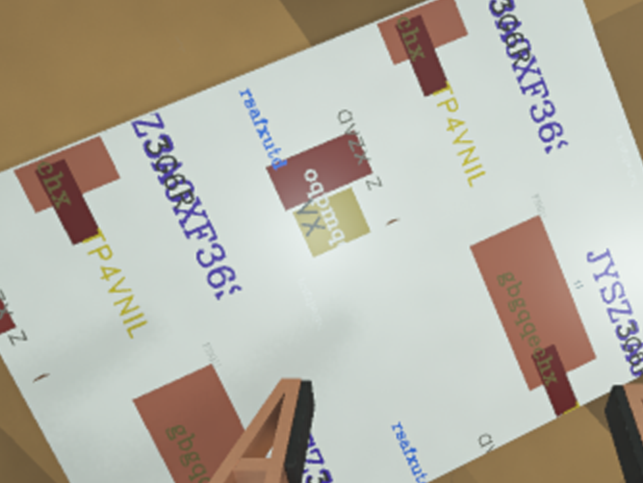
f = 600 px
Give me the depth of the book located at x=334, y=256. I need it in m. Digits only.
0.208
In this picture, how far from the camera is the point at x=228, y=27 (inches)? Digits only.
8.8
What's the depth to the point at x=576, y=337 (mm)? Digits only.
211
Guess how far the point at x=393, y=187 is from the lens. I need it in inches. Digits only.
8.2
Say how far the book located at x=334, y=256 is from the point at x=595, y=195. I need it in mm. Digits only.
98
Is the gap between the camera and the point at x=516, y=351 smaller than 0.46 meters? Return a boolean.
true
